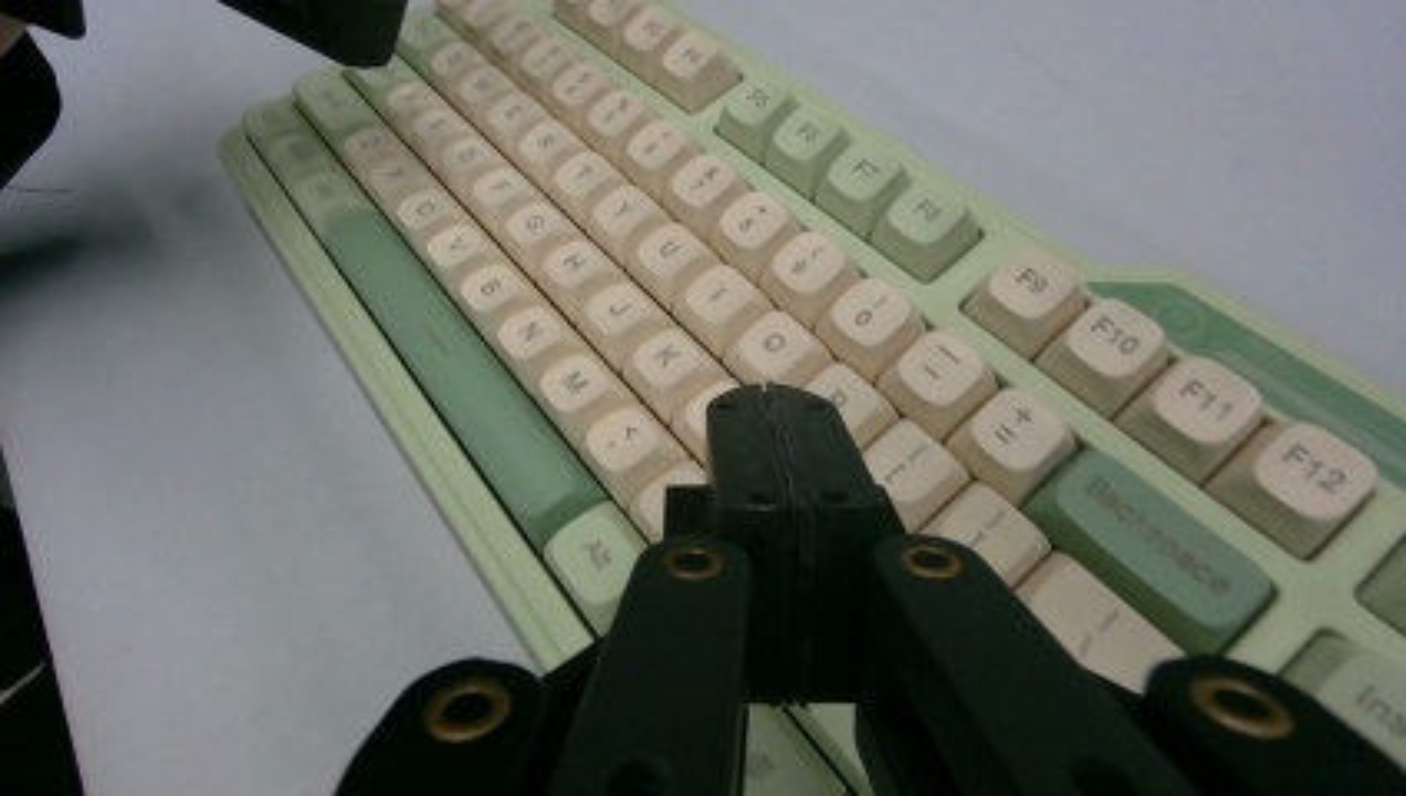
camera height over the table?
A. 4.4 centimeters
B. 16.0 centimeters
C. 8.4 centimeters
B
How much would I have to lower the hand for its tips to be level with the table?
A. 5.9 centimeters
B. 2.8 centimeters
A
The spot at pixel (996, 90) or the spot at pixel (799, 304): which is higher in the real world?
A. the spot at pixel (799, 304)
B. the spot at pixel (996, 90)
A
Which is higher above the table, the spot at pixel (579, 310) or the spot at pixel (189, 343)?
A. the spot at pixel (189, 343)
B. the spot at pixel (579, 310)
B
